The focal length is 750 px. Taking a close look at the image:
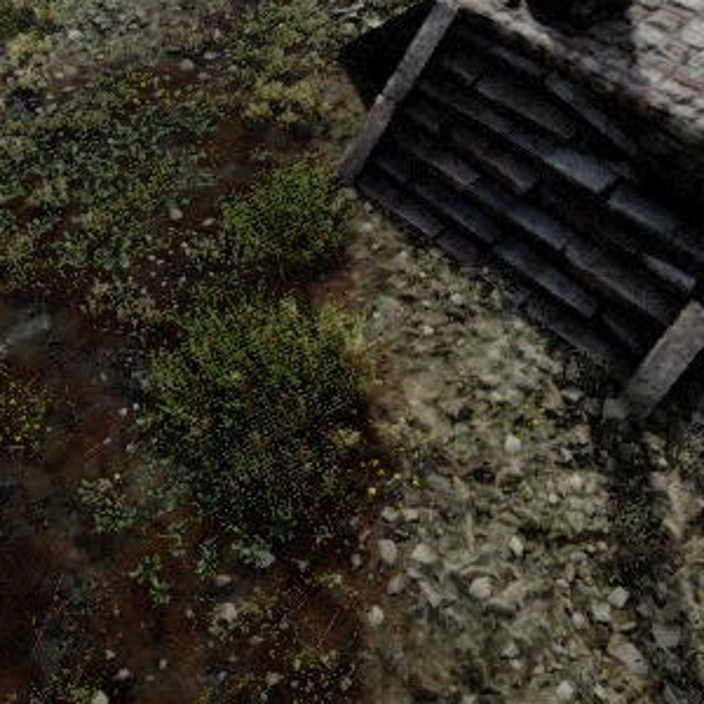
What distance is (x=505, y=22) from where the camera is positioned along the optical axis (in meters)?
7.21

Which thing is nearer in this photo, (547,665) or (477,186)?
(547,665)

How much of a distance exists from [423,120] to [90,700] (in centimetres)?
588

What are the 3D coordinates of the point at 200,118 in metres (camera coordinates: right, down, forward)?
(-1.84, -2.84, 8.63)

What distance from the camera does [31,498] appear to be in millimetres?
6432

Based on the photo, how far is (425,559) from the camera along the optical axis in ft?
20.3

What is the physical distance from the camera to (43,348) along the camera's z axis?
705cm

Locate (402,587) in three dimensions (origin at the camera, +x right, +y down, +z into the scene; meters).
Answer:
(0.34, 1.66, 6.10)

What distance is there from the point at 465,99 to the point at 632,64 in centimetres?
161

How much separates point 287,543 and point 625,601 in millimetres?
2482

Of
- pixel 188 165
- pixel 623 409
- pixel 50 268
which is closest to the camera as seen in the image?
pixel 623 409

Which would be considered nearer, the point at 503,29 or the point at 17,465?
the point at 17,465

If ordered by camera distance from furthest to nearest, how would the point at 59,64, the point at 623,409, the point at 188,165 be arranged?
the point at 59,64 > the point at 188,165 > the point at 623,409

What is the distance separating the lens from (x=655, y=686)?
5857 mm

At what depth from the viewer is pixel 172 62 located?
30.5ft

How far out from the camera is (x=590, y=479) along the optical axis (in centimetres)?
657

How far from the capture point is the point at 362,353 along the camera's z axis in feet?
23.3

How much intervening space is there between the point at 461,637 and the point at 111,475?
298 cm

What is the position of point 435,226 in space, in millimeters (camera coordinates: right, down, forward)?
(855, -1356, 7855)

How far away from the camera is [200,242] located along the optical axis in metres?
7.63

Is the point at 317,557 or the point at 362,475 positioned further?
the point at 362,475

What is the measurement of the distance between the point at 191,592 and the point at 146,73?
635 cm

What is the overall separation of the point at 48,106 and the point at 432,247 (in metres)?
5.06
